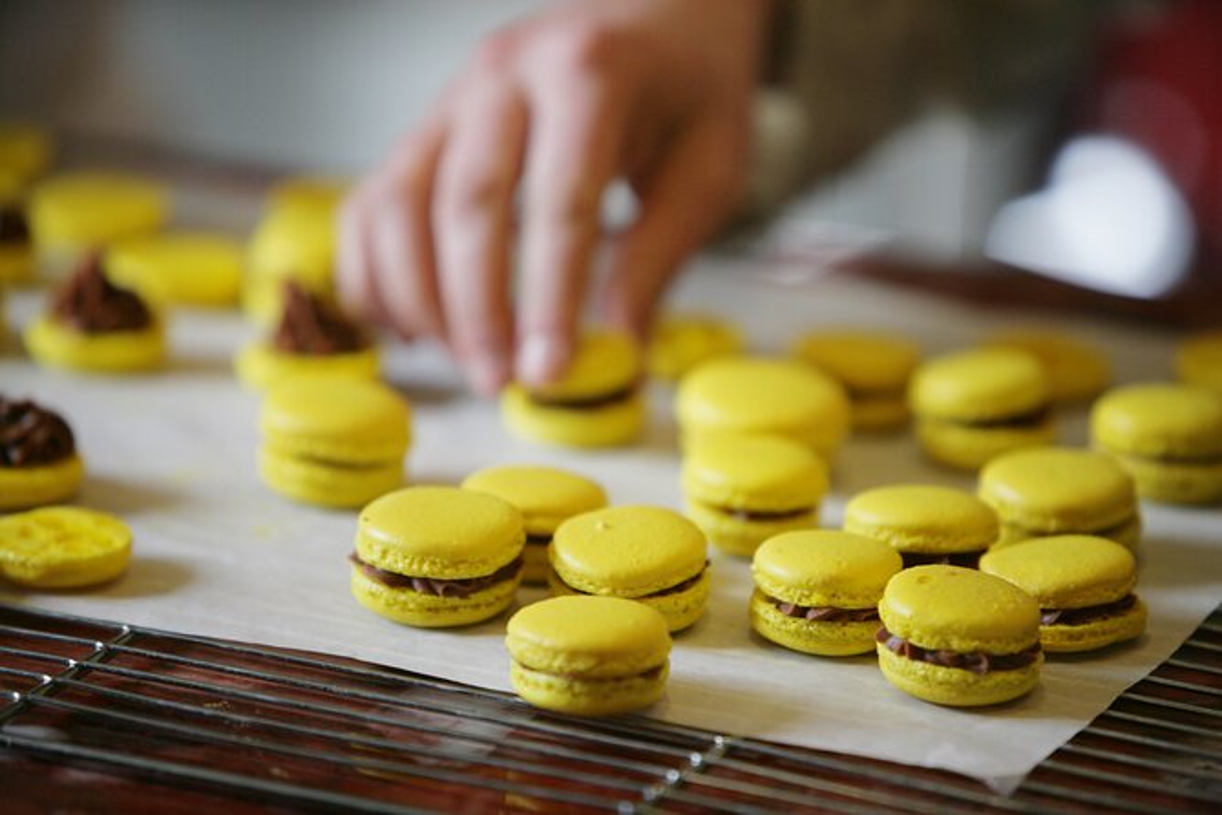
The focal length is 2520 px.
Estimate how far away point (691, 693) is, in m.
0.646
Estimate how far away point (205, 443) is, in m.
0.818
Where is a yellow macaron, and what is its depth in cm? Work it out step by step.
Position in the image: (437, 556)
Opposite edges: (353, 561), (521, 550)
Size in pixels = sqrt((521 - 353)^2 + (561 - 550)^2) = 168 px
Actual size: about 4.5 cm
Distance = focal length * actual size / size in pixels = 2520 * 4.5 / 168 = 67.5 cm
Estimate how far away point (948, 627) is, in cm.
63.4
